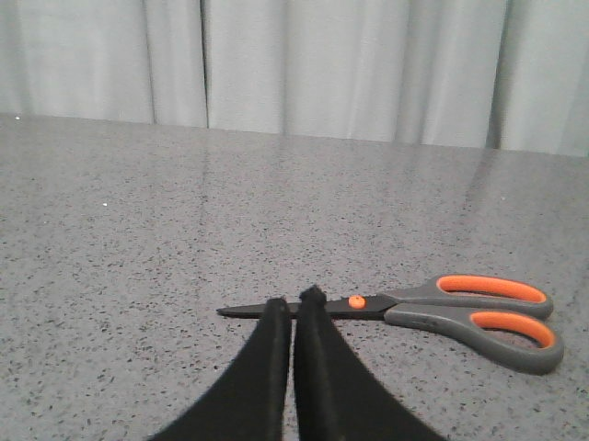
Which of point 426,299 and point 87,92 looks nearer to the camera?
point 426,299

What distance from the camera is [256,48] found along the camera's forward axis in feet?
1.90

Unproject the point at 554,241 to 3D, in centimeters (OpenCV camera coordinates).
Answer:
(21.9, 3.3, 38.7)

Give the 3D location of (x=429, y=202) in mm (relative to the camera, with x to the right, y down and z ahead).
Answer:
(131, 0, 444)

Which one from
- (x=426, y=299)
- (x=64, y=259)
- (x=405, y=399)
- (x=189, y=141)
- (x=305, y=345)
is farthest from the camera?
(x=189, y=141)

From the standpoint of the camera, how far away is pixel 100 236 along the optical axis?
328 millimetres

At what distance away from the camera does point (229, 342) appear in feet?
0.78

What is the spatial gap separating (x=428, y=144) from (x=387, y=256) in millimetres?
348

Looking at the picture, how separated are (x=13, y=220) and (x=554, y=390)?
0.36 m

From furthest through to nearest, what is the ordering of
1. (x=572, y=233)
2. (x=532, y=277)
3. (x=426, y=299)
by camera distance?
(x=572, y=233)
(x=532, y=277)
(x=426, y=299)

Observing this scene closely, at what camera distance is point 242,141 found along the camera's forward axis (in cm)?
57.9

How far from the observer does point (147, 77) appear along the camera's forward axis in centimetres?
59.2

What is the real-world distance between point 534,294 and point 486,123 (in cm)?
41.4

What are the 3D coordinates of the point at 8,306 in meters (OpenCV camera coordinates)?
(-0.156, 0.057, 0.249)

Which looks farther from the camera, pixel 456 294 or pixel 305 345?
pixel 456 294

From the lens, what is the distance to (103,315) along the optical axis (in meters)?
0.25

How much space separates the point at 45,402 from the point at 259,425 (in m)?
0.17

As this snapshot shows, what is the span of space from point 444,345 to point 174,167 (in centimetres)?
32.5

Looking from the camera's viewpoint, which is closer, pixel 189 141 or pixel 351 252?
pixel 351 252

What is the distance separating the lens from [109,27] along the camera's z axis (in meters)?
0.56

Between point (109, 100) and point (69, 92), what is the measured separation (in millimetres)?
51

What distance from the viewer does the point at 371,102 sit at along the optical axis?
60.8 cm

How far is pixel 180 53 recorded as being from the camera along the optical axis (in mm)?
581
